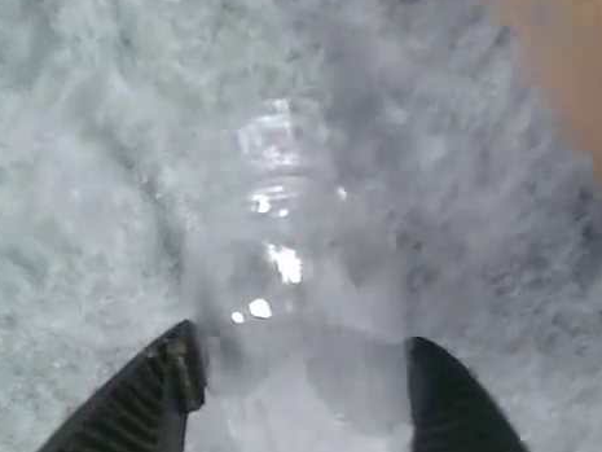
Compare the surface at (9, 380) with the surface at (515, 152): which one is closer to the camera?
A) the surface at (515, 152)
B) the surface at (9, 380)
A
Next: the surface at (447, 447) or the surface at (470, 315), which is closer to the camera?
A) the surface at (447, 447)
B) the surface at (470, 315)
A
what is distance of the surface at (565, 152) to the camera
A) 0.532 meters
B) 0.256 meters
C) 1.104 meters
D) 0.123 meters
D
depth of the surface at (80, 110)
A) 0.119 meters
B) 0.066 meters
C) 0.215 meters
A
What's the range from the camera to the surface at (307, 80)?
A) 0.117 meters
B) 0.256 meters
A
